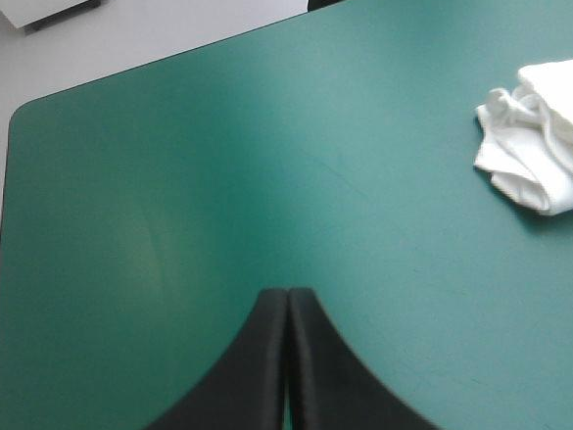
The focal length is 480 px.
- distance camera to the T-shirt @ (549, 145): 18.2 in
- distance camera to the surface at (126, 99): 25.9 in
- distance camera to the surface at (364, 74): 23.3 in
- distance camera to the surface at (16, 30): 83.9 in
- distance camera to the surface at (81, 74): 74.9 in
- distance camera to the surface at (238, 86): 24.7 in
